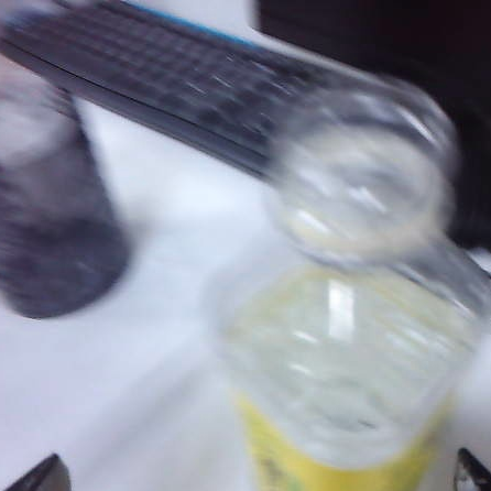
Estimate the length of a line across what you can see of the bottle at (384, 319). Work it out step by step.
Real span ≈ 13.1 cm
Opposite edges: (249, 273), (473, 349)
Apparent span = √((473 - 249)² + (349 - 273)²) = 237 px
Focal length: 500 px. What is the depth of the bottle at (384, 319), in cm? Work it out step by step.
Depth = focal length × real span / apparent span = 500 × 13.1 / 237 = 27.6 cm
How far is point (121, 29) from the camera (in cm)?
50.3
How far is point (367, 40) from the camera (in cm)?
26.9
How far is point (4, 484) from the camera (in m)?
0.21
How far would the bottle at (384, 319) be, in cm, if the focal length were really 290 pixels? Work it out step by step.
Depth = focal length × real span / apparent span = 290 × 13.1 / 237 = 16.0 cm
